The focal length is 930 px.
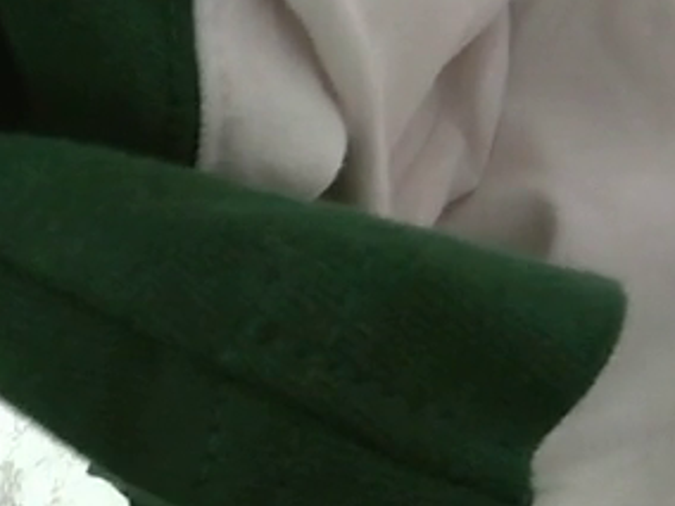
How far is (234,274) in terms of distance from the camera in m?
0.064

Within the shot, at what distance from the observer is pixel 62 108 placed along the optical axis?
0.081 m

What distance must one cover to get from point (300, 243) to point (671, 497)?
0.140 m

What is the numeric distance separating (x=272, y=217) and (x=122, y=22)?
0.078ft

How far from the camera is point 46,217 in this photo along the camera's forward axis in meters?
0.064

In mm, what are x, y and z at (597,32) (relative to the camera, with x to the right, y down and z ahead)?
(52, -45, 210)

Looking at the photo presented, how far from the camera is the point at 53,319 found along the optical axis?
0.064 meters

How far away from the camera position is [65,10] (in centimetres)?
7.5

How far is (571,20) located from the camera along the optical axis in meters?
0.213

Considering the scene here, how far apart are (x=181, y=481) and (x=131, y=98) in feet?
0.112

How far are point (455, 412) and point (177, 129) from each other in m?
0.036

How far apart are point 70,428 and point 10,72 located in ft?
0.113

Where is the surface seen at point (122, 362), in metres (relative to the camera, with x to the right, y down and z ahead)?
(-0.015, 0.008, 0.064)

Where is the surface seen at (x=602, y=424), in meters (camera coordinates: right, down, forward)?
(0.052, 0.035, 0.194)

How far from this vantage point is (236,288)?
0.208 feet

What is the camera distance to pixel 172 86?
0.265 ft

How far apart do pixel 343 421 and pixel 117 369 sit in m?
0.016

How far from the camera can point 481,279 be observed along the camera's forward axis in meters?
0.065
